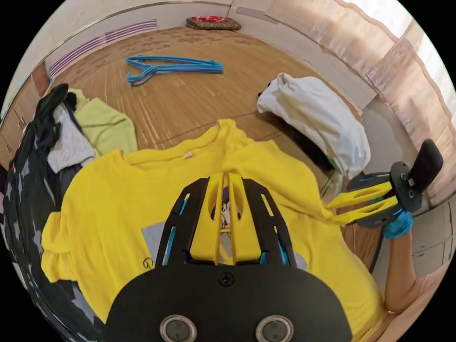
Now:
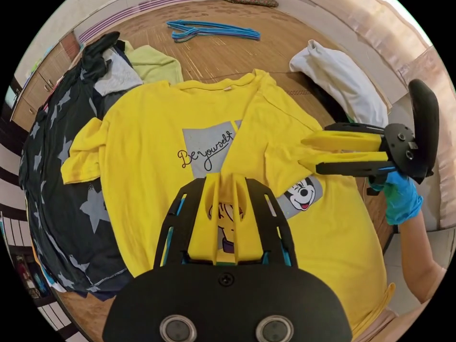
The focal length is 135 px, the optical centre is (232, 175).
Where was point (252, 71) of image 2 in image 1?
[216, 122]
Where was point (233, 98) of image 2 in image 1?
[195, 170]
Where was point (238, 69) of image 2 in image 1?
[199, 120]
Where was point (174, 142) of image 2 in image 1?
[136, 248]
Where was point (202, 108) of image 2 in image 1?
[159, 193]
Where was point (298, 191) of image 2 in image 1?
hidden
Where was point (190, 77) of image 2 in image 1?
[144, 140]
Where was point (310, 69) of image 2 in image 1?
[281, 109]
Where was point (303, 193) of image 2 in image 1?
hidden
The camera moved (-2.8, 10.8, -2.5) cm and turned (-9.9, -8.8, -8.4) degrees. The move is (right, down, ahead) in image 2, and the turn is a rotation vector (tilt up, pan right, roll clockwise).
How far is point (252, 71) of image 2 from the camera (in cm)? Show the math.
Same point in image 1: (216, 122)
Lens distortion: too large to triangulate
Depth ≈ 32.2 cm
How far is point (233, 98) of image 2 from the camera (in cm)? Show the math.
Same point in image 1: (195, 170)
Lens distortion: too large to triangulate
Depth ≈ 26.3 cm
